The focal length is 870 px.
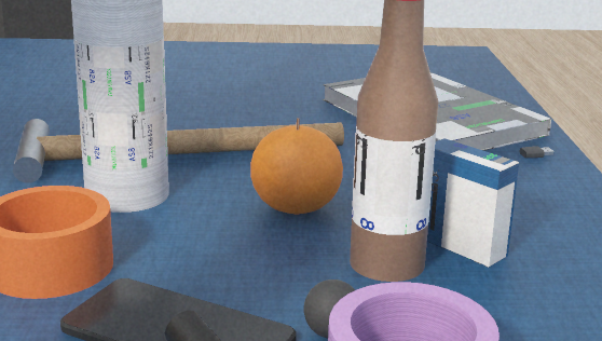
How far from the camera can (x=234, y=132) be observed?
35.54 inches

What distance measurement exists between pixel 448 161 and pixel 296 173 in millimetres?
129

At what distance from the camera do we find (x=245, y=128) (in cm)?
90.8

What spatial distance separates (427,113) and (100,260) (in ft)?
0.876

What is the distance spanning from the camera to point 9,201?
2.228ft

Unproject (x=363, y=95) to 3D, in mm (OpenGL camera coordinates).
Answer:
(45, 55, -635)

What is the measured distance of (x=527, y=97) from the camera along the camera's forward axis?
3.665ft

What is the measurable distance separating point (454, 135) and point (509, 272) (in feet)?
0.850

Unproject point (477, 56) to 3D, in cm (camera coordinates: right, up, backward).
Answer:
(26.6, 17.2, -130.3)

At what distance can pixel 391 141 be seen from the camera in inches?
24.68

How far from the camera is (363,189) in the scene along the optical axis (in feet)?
2.144

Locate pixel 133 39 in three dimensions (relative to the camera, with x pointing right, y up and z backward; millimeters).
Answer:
(-139, 109, -719)

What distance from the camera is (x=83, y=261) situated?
2.105 feet

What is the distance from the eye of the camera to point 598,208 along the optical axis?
2.634ft

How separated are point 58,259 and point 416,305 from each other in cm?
25.8

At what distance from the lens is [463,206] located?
695 mm
